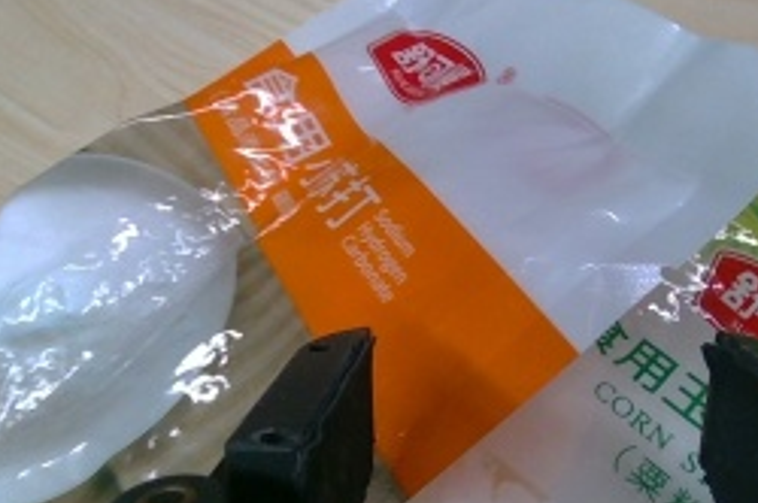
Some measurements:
The real width of the orange label @ (x=380, y=262) is roughly 1.4 inches.
